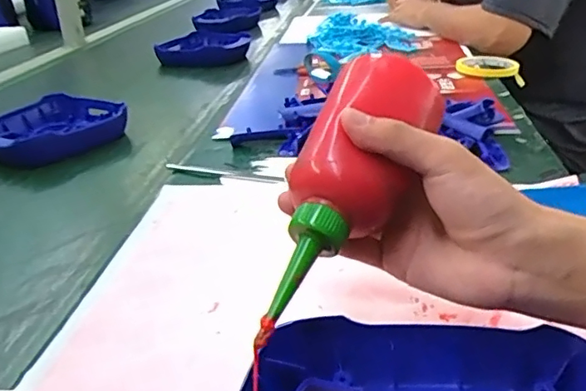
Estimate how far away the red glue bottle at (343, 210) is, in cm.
28.2
